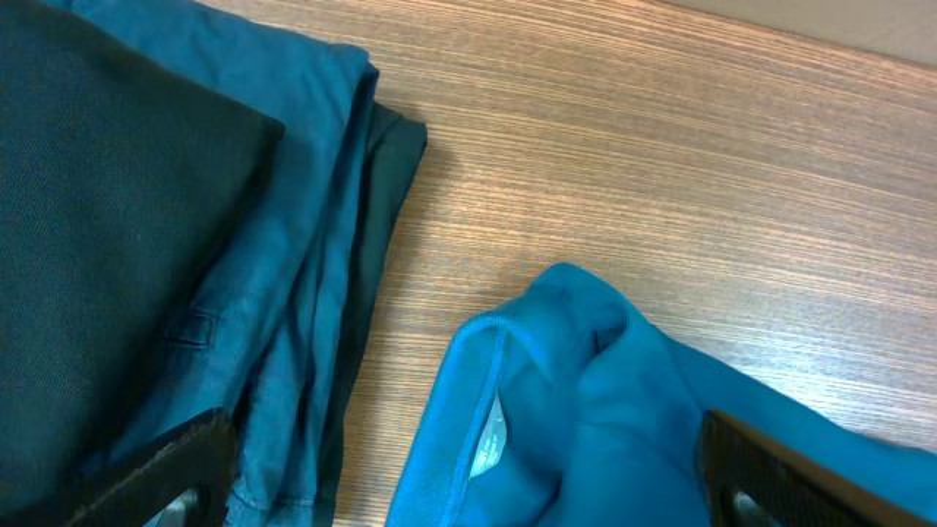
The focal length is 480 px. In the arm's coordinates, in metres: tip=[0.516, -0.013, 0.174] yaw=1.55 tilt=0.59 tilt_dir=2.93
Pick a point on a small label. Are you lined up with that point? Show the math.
Small label: at (492, 439)
Spot straight below the gripper: (428, 361)
Gap right in the picture ≈ 0.037 m
Gap up in the picture ≈ -0.043 m
Picture right, in the arm's axes = (cos(yaw), sin(yaw)) = (cos(1.55), sin(1.55)) = (0.021, 1.000)
Picture up, in the arm's axes = (-sin(yaw), cos(yaw)) = (-1.000, 0.021)
Move = gap right * picture right + gap up * picture up = 0.037 * (0.021, 1.000) + (-0.043) * (-1.000, 0.021) = (0.044, 0.036) m
New position = tip + move = (0.516, -0.013) + (0.044, 0.036) = (0.560, 0.023) m
Length of the move = sqrt(0.044^2 + 0.036^2) = 0.057 m
Lined up (within 0.02 m)? 0.057 >= 0.02, so no
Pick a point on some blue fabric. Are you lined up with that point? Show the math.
Blue fabric: at (606, 390)
Spot straight below the gripper: (428, 361)
Gap right in the picture ≈ 0.097 m
Gap up in the picture ≈ -0.014 m
Picture right, in the arm's axes = (cos(yaw), sin(yaw)) = (cos(1.55), sin(1.55)) = (0.021, 1.000)
Picture up, in the arm's axes = (-sin(yaw), cos(yaw)) = (-1.000, 0.021)
Move = gap right * picture right + gap up * picture up = 0.097 * (0.021, 1.000) + (-0.014) * (-1.000, 0.021) = (0.016, 0.097) m
New position = tip + move = (0.516, -0.013) + (0.016, 0.097) = (0.532, 0.084) m
Length of the move = sqrt(0.016^2 + 0.097^2) = 0.098 m
Lined up (within 0.02 m)? 0.098 >= 0.02, so no
